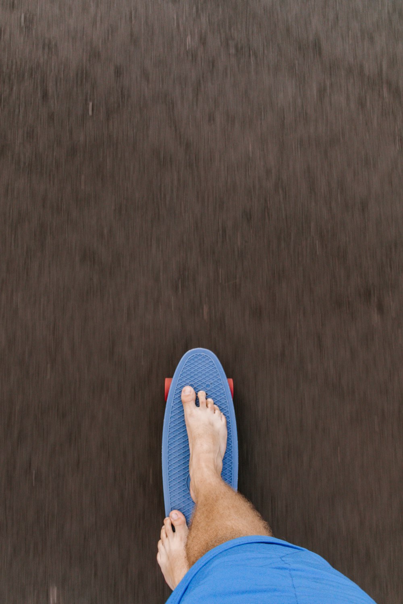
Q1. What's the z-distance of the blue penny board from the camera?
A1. Approx. 0.982 m.

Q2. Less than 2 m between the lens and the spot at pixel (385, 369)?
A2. Yes.

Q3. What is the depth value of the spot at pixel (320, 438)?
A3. Approx. 0.981 m.

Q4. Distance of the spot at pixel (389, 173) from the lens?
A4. Approx. 1.040 m.

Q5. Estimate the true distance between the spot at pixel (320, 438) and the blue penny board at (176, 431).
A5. Approx. 0.287 m.

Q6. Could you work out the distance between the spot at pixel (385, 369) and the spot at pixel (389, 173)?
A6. Approx. 0.409 m.

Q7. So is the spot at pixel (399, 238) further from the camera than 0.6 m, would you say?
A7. Yes.

